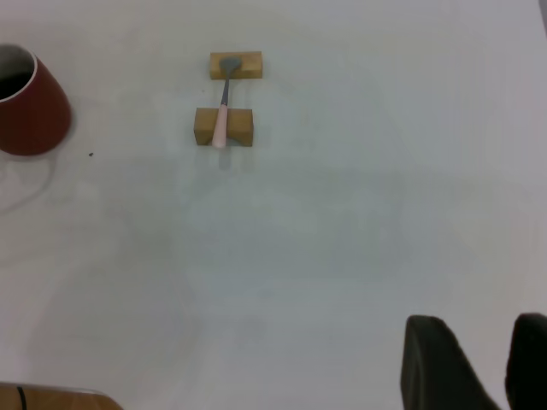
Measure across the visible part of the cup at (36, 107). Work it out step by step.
Actual span ≈ 10.2 cm
Endpoints: (36, 56), (36, 155)
Span in pixels = 155 - 56 = 99 px
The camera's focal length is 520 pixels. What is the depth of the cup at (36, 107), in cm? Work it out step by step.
Depth = focal length × actual span / span in pixels = 520 × 10.2 / 99 = 53.6 cm
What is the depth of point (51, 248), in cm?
50.5
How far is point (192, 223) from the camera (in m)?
0.520
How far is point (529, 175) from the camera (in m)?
0.552
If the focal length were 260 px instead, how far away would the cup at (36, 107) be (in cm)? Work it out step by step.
Depth = focal length × actual span / span in pixels = 260 × 10.2 / 99 = 26.8 cm
